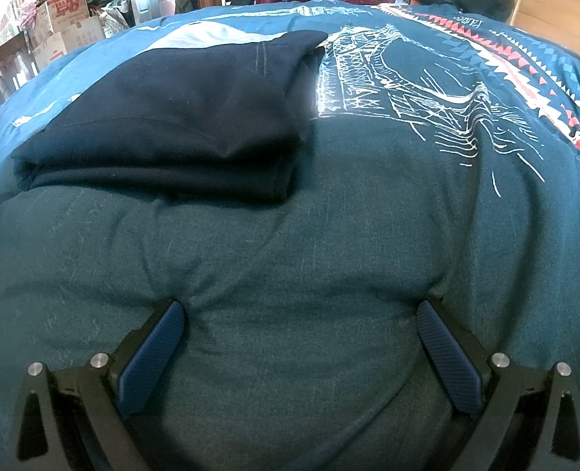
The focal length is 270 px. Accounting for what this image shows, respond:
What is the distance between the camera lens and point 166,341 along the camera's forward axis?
0.082 m

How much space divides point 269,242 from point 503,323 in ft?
0.323

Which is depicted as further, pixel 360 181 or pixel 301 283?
pixel 360 181

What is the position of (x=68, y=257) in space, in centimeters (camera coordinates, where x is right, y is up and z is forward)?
(-11.4, -1.2, 10.3)

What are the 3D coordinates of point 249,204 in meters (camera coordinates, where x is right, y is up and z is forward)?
(-0.018, 0.014, 0.120)

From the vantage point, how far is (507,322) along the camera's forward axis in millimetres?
72

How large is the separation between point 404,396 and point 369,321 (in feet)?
0.099

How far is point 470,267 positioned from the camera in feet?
0.289

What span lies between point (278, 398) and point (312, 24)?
1.591 feet

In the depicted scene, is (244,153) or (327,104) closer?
(244,153)

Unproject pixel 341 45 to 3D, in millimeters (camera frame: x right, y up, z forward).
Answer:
(61, 228, 262)

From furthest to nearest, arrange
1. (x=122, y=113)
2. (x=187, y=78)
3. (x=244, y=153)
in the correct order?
1. (x=187, y=78)
2. (x=122, y=113)
3. (x=244, y=153)

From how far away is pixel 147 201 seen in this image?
0.125 metres

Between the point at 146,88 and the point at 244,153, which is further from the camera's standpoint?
the point at 146,88

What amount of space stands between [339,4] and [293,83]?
3.177 feet

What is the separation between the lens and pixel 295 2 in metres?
0.759

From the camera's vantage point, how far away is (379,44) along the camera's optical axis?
24.7 cm

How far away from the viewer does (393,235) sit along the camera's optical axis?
10.5cm

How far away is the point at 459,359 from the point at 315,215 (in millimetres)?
79

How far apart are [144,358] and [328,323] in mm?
62

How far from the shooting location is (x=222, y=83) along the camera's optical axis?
0.162 m

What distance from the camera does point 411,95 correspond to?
173 millimetres

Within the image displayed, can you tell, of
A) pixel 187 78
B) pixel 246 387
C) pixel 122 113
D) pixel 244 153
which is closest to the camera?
pixel 246 387
